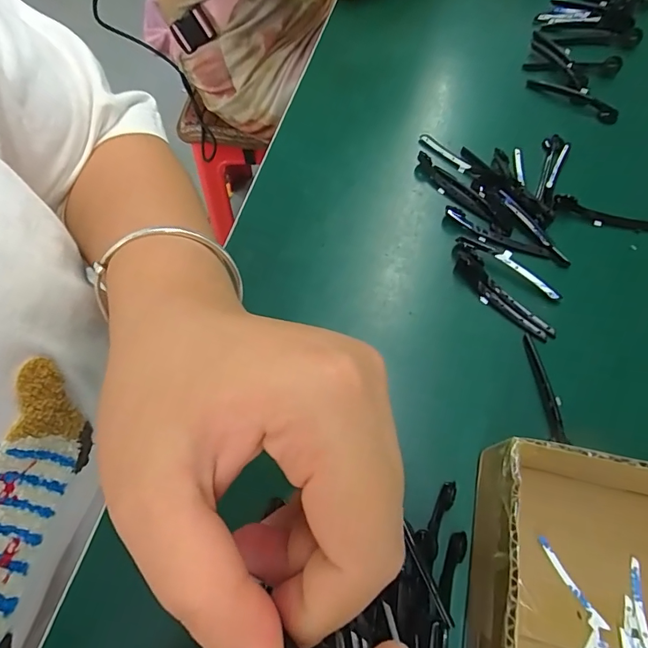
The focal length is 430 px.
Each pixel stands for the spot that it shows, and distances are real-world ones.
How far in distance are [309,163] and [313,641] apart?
0.307m

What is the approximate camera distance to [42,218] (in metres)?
0.192

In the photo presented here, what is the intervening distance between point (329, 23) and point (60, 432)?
40.9cm

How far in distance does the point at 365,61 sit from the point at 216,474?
1.314 feet

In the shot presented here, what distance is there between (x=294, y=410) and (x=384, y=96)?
34.4 centimetres

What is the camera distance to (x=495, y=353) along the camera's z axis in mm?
264

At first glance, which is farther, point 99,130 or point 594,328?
point 594,328

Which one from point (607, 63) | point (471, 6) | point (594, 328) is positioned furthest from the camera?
point (471, 6)

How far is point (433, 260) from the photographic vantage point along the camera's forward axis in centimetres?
29.5

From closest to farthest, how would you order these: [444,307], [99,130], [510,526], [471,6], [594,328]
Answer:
[510,526]
[99,130]
[444,307]
[594,328]
[471,6]

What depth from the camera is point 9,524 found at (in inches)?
7.08

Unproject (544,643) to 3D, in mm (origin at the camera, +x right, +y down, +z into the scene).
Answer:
(102, 147, 199)

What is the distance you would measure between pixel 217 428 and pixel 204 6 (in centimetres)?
67.8

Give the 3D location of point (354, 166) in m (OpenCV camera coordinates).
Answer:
(0.023, -0.121, 0.330)

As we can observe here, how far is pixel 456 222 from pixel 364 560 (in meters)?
0.251

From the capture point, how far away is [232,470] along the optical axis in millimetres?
109

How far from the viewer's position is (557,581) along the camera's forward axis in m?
0.208

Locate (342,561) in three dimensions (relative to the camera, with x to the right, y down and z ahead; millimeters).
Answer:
(4, 52, 94)

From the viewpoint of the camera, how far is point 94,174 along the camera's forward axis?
0.235 meters

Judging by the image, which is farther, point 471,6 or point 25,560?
point 471,6

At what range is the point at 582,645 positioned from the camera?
197mm

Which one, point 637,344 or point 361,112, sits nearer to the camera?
point 637,344

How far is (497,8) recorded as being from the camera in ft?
1.330
